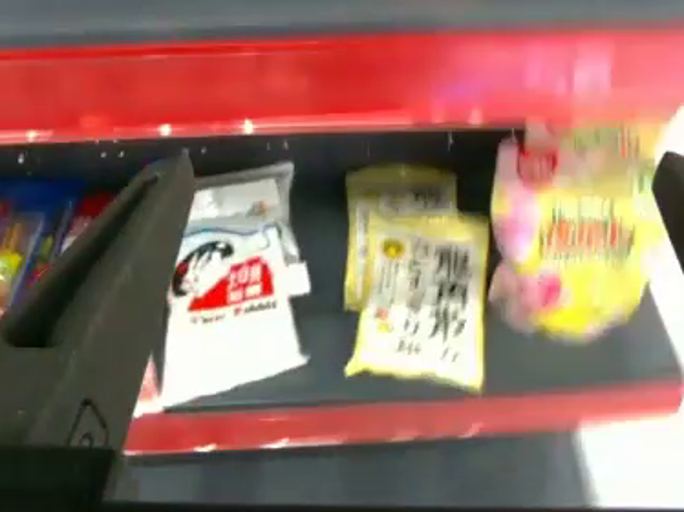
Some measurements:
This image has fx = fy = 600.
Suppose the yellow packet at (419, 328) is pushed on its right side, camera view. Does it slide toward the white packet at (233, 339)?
Yes
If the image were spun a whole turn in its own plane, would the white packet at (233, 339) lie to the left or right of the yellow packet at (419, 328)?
Left
